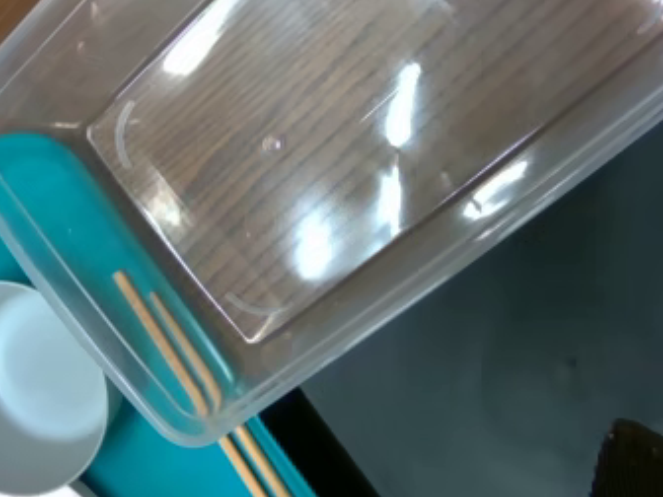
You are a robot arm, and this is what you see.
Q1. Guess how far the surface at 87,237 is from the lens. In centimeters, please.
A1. It's about 35.0 centimeters away.

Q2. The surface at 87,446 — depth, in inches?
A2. Somewhere near 13.9 inches.

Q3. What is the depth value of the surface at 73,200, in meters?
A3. It's 0.347 meters away.

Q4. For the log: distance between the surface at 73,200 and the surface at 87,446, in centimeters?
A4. Around 13.8 centimeters.

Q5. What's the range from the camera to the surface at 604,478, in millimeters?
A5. About 97 millimeters.

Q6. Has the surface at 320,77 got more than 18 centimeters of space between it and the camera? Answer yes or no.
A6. yes

